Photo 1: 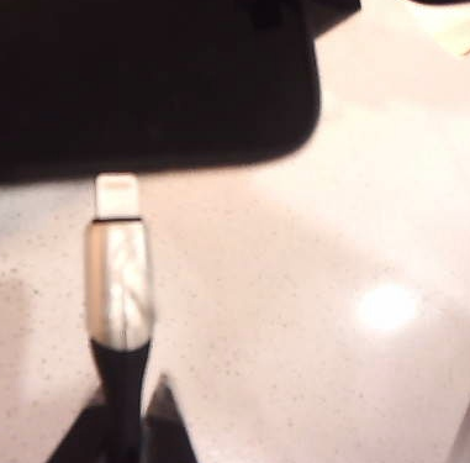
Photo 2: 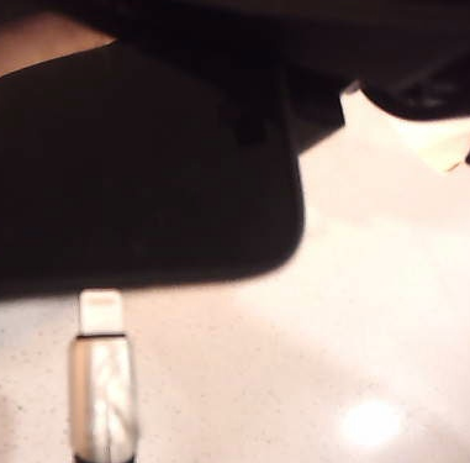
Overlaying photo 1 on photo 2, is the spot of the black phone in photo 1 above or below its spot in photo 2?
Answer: Above
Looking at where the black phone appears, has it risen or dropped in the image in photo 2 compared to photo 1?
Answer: Dropped
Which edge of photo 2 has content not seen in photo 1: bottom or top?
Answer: Top
